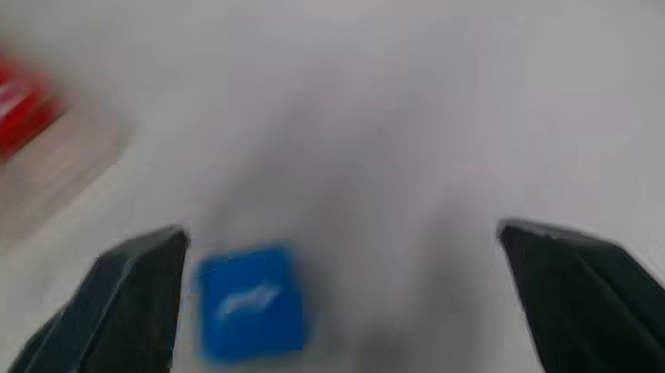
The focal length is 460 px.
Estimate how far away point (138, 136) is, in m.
0.17
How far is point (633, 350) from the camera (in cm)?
6.2
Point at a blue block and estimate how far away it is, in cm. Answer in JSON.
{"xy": [251, 315], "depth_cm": 12.8}
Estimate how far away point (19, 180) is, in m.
0.16
